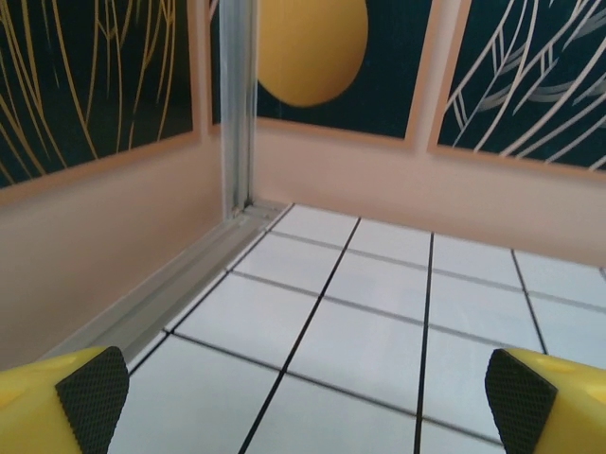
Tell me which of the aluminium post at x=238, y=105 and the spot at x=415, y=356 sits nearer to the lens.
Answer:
spot at x=415, y=356
